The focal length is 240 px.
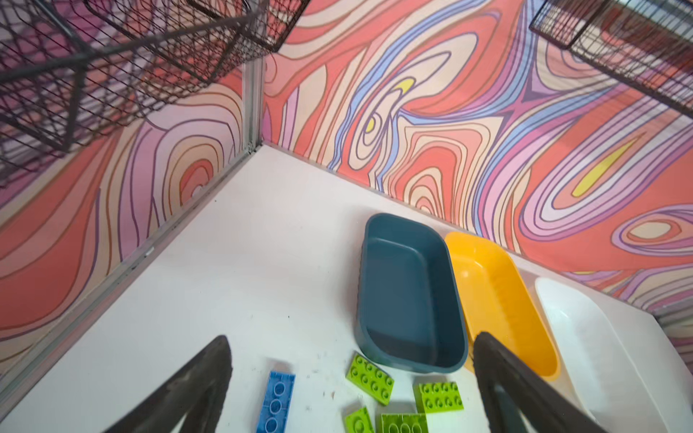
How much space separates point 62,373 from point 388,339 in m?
0.390

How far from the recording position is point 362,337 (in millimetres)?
325

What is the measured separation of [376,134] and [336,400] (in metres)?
0.479

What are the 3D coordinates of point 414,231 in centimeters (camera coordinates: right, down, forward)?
(13.3, 3.4, 48.8)

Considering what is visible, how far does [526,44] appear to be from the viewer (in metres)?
0.414

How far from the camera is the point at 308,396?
311 mm

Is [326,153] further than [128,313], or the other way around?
[326,153]

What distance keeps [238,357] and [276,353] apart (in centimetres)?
4.7

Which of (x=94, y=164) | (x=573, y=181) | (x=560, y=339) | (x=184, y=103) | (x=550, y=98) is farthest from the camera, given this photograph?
(x=573, y=181)

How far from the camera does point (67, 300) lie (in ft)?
1.050

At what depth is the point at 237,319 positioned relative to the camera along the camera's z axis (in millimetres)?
341

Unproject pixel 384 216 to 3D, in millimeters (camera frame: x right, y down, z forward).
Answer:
(69, 7, 469)

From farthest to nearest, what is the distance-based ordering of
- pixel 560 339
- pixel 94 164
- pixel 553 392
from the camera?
pixel 560 339
pixel 94 164
pixel 553 392

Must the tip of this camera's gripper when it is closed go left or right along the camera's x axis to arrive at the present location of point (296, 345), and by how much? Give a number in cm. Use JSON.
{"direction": "left", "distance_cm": 7.4}

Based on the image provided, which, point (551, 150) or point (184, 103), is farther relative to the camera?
point (551, 150)

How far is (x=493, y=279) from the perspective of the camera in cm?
52.5

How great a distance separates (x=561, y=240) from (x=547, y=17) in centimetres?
48.7

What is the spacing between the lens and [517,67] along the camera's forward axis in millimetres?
434

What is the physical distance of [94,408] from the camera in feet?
0.822

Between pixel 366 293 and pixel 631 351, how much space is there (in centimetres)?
63.0

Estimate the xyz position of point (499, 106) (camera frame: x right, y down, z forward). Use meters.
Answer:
(0.297, -0.195, 0.477)

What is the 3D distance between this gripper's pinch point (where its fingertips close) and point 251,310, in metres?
0.307

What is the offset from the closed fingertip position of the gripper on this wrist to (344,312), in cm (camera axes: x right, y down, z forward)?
(-0.7, 9.9, 29.8)

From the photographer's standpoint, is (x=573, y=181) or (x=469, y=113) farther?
(x=573, y=181)

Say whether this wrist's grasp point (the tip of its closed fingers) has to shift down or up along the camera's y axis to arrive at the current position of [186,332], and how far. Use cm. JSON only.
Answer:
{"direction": "down", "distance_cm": 9.4}

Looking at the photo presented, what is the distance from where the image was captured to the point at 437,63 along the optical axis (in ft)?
1.501

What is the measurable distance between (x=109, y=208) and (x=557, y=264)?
0.968m
